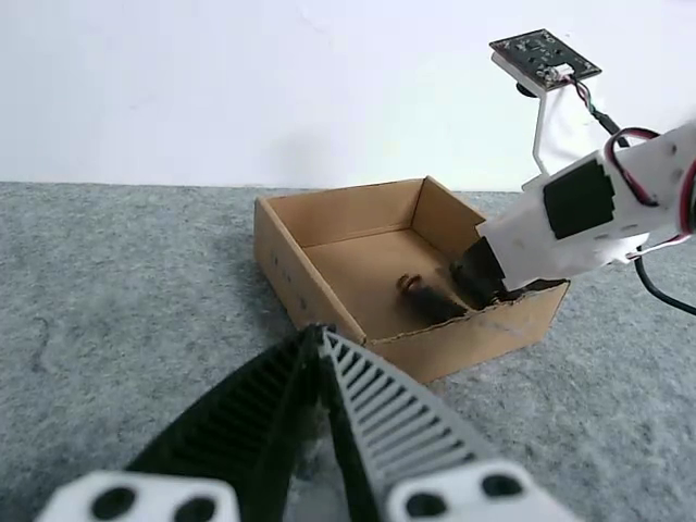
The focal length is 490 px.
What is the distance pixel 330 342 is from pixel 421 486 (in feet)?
0.179

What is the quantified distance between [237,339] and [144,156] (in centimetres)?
22.6

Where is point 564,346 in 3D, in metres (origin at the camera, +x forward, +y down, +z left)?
(0.325, 0.056, -0.143)

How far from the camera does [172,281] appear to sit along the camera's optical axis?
336 millimetres

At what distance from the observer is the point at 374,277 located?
1.187 ft

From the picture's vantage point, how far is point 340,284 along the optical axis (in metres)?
0.351

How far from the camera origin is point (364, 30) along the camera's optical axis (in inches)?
16.15

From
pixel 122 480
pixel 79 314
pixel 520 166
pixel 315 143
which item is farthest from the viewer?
pixel 520 166

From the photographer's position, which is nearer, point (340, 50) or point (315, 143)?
point (340, 50)

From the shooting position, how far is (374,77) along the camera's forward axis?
17.05 inches

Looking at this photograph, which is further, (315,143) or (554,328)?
(315,143)

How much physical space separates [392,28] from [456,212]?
0.168m

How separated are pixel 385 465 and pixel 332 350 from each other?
42mm

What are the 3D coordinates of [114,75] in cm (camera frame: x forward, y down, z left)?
(39.2, -14.8, 18.6)

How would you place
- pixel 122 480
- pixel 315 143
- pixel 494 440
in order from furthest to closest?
pixel 315 143
pixel 494 440
pixel 122 480

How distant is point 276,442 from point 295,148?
39.4cm

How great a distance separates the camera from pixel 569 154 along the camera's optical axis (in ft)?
0.780

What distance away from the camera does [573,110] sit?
0.229m

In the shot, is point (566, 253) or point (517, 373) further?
point (517, 373)

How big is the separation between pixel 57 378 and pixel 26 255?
5.02 inches

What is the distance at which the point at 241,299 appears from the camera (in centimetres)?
32.8

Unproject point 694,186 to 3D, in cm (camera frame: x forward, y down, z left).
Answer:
(17.2, -2.6, -12.1)

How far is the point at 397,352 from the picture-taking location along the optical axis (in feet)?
0.821
